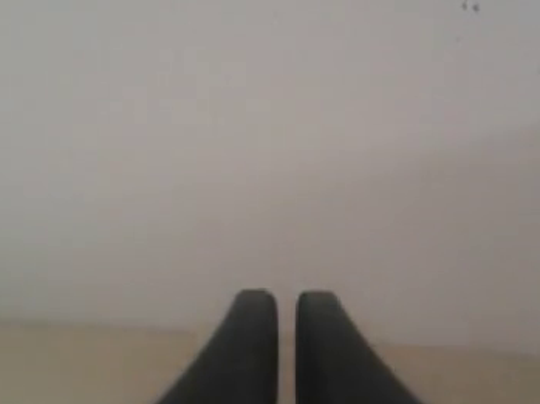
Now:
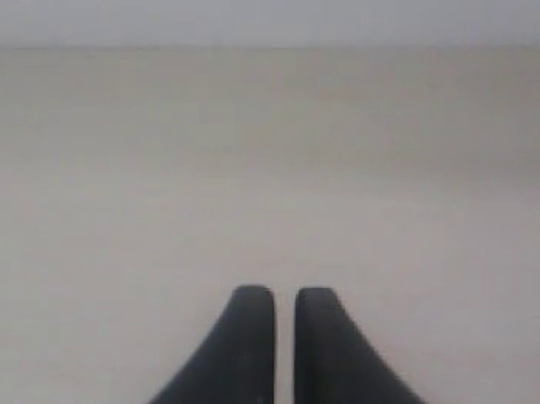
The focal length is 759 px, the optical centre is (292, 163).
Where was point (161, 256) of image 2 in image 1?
out of view
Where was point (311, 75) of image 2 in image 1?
hidden
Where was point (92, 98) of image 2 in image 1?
[75, 380]
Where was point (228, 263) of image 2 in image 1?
out of view
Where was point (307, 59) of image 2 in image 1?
hidden
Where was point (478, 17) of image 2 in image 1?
[450, 321]
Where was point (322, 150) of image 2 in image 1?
out of view
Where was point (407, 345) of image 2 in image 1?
out of view
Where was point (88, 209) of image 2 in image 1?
out of view
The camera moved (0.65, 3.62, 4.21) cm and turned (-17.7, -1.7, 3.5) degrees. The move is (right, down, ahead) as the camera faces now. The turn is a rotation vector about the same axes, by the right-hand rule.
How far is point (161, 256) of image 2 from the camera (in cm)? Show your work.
In image 1: out of view, so can't triangulate
Estimated depth ≈ 38.6 cm
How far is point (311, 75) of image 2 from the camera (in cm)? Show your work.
In image 1: hidden, so can't triangulate
Estimated depth ≈ 55.7 cm
